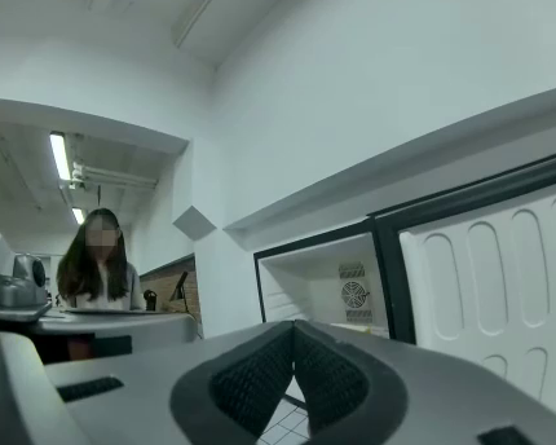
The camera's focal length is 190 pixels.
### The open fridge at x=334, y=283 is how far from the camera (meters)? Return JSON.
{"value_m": 0.600}

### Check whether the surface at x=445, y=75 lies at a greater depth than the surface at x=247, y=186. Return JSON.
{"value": false}

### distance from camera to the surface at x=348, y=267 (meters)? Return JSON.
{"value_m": 0.565}

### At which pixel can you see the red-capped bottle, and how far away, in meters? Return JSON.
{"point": null, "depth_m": null}

